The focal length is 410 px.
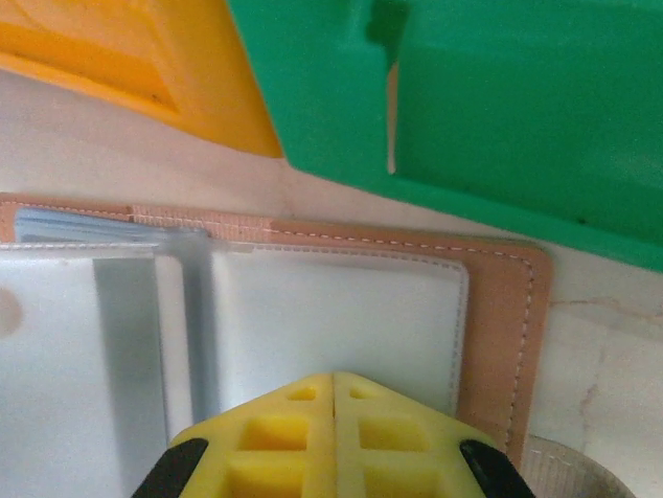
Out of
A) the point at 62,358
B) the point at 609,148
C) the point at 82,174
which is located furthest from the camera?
the point at 82,174

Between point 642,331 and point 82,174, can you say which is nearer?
point 642,331

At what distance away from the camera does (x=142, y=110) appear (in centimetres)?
6.5

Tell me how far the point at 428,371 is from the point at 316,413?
3.0 cm

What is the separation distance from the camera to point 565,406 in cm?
8.2

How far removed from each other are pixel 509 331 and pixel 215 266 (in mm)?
66

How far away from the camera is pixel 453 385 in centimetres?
8.8

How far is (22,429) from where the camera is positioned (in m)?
0.10

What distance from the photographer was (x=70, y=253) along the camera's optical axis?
0.293 ft

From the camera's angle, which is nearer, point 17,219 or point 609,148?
point 609,148

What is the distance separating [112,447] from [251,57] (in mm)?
103

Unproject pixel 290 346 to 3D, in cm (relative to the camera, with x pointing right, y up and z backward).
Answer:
(-1.0, -2.3, -9.5)

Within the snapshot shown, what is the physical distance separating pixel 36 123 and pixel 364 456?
0.13 m

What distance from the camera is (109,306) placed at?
0.09 meters

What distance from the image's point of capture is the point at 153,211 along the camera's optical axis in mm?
112

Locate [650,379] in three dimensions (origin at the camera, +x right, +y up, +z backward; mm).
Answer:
(59, -24, -76)

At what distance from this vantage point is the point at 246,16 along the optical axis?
0.04 meters

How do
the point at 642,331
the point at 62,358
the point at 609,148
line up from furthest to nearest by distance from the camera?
the point at 62,358 → the point at 642,331 → the point at 609,148

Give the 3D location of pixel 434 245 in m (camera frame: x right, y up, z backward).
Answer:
(0.021, 0.001, -0.085)

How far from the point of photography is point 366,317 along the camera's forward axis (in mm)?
92

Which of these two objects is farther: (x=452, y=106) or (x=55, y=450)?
(x=55, y=450)

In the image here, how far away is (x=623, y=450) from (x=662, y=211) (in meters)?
0.07

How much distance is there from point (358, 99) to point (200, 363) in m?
0.08
